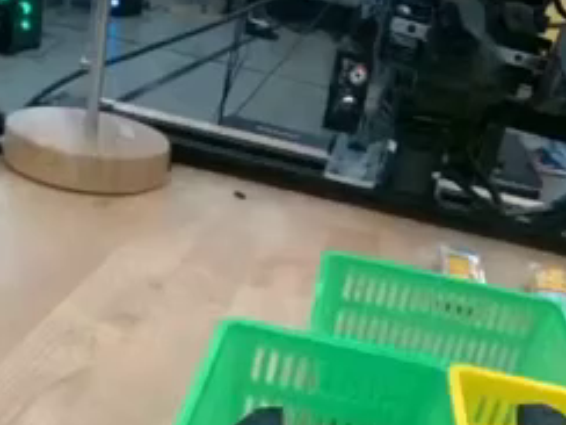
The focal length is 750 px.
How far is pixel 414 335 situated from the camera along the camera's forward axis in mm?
464

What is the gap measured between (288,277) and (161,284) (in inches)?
3.92

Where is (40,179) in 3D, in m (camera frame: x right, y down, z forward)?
(-0.200, -0.025, 0.643)

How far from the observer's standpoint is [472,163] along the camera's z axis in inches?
28.48

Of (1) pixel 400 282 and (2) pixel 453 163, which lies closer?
(1) pixel 400 282

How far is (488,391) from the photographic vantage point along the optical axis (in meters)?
0.348

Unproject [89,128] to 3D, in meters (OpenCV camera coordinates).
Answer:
(-0.170, -0.072, 0.686)

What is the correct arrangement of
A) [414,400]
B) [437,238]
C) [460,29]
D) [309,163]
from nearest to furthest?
[414,400] → [460,29] → [437,238] → [309,163]

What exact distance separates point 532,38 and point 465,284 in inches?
7.90

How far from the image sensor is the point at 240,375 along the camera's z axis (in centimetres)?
35.4

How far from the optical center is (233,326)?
344 mm

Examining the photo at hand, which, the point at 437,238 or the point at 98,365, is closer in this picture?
the point at 98,365

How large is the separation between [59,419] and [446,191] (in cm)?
49.4

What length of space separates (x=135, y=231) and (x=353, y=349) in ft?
0.910

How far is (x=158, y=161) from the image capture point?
0.680m

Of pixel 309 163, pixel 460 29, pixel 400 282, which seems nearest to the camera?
pixel 400 282

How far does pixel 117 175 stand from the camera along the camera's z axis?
64.6 centimetres

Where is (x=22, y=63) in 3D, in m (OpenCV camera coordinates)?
(-1.462, -0.821, 4.439)

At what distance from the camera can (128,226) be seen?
593 millimetres

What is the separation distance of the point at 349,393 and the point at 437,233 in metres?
0.376

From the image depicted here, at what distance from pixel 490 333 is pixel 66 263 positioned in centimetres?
28.3

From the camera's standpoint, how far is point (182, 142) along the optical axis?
2.566 ft

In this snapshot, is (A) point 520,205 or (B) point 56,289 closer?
(B) point 56,289
